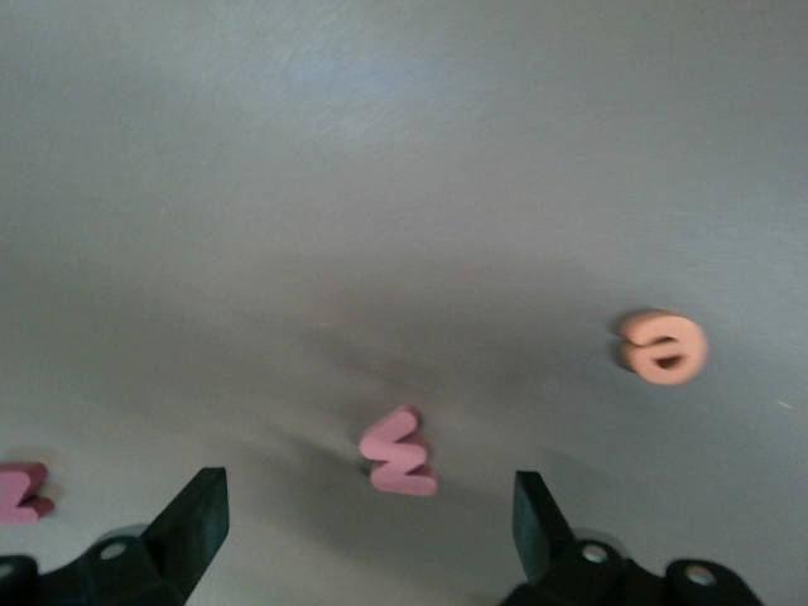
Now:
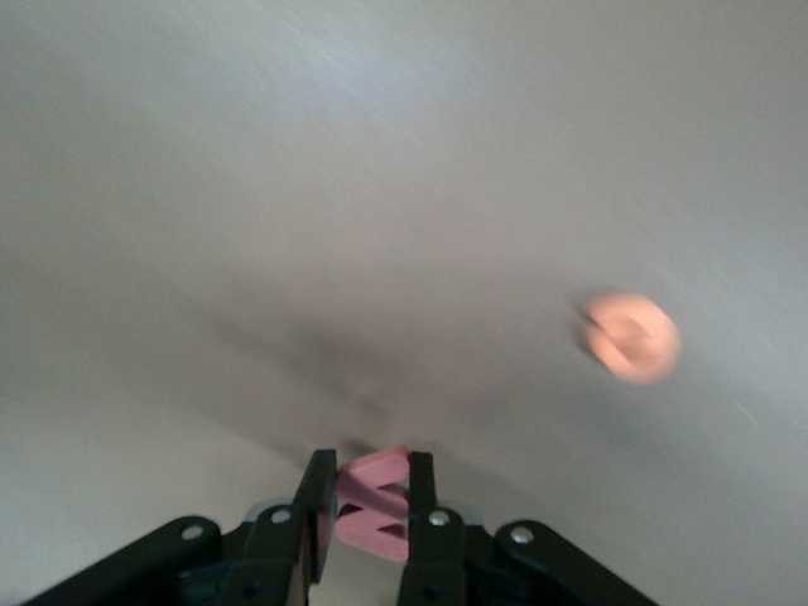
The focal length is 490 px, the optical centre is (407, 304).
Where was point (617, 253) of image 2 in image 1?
[640, 271]
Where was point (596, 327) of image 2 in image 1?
[628, 342]
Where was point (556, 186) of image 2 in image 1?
[576, 218]
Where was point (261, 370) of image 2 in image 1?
[328, 414]
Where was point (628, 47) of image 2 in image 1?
[628, 86]
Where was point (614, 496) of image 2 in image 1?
[662, 490]
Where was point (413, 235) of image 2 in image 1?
[451, 278]
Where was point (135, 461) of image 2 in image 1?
hidden
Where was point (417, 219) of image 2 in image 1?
[453, 263]
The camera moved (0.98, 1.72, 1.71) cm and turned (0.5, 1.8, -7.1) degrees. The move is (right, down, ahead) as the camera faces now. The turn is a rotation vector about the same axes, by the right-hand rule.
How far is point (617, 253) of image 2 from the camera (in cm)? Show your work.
Same point in image 1: (640, 271)
Lens distortion: small
With the camera's turn undone = (640, 271) rotated by (-0.5, -1.8, 7.1) degrees = (623, 303)
Disparity in y = 303 - 253 = 50 px
Pixels from centre = 303 - 304 = -1 px
Depth = (focal length * move down - pixels from centre * move ahead) / disparity = (490 * 1.72 - (-1) * 1.71) / 50 = (842.8 - (-1.71)) / 50 = 844.51 / 50 = 16.9 cm
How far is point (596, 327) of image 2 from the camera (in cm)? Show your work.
Same point in image 1: (628, 342)
Lens distortion: small
With the camera's turn undone = (628, 342) rotated by (-0.5, -1.8, 7.1) degrees = (603, 372)
Disparity in y = 372 - 327 = 45 px
Pixels from centre = 372 - 304 = 68 px
Depth = (focal length * move down - pixels from centre * move ahead) / disparity = (490 * 1.72 - 68 * 1.71) / 45 = (842.8 - 116.28) / 45 = 726.52 / 45 = 16.1 cm
